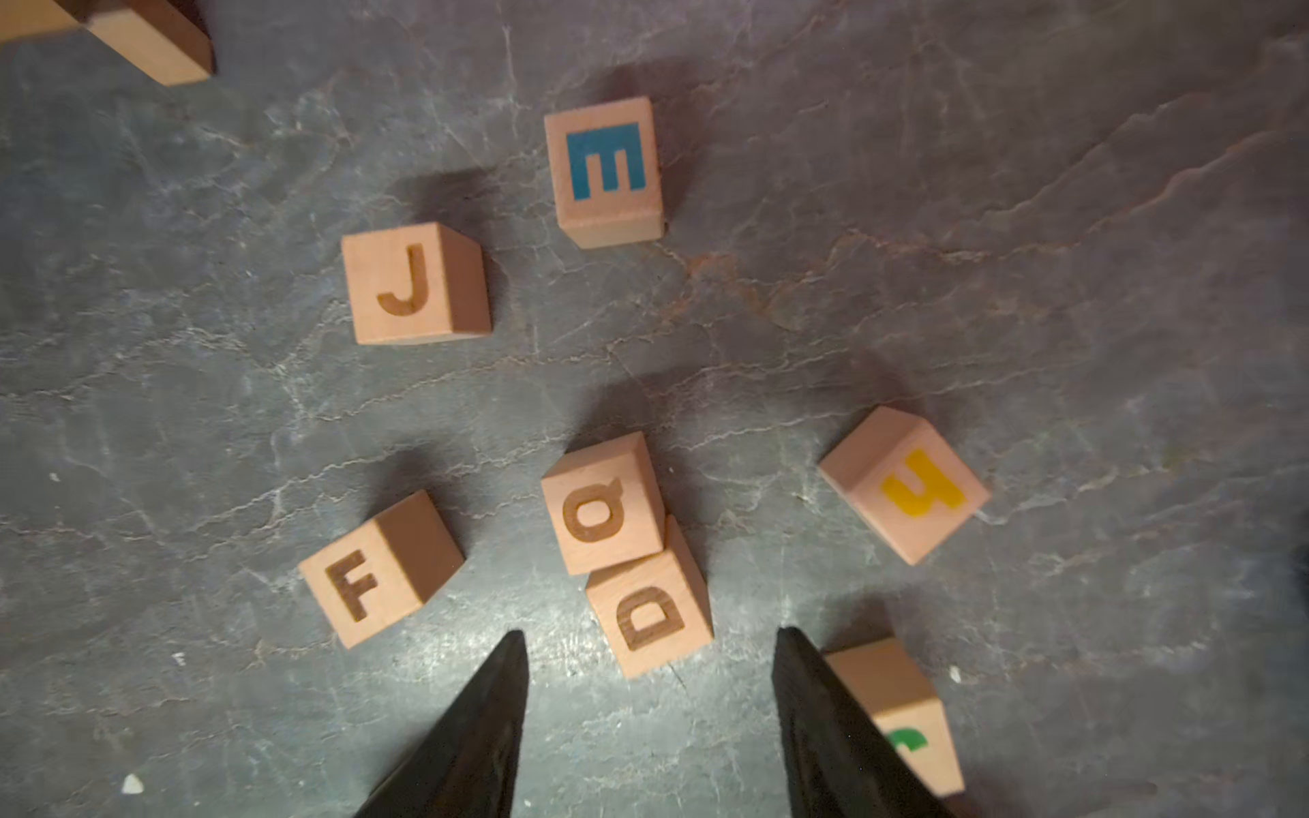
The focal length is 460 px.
The camera depth at the lettered cube at <379, 572> is 13.9 cm.
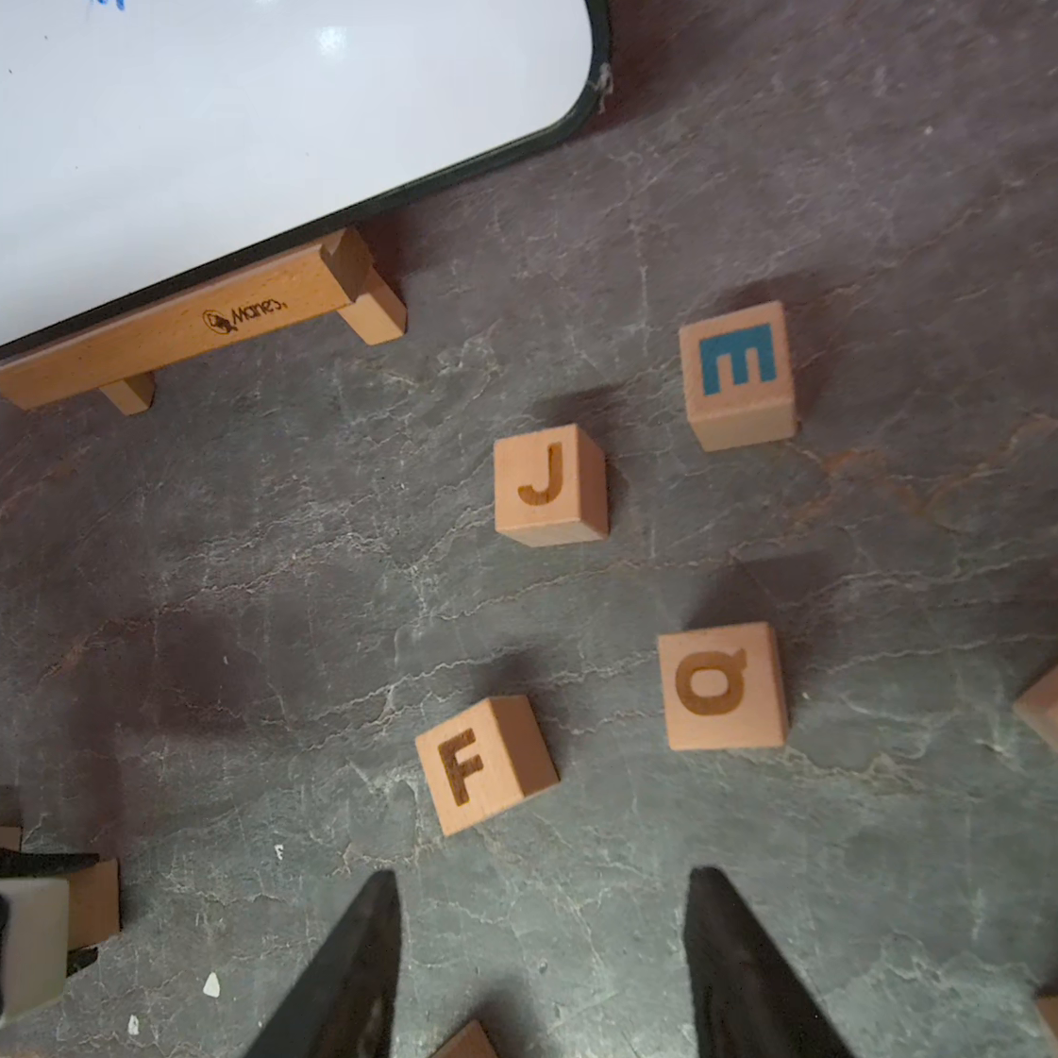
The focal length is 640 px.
The camera depth at the wooden stand at <323, 277> is 21.4 cm.
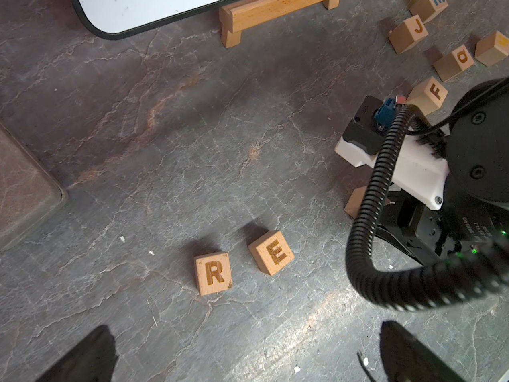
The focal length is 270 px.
The camera depth at the light-wood letter block at <269, 249> is 25.6 cm.
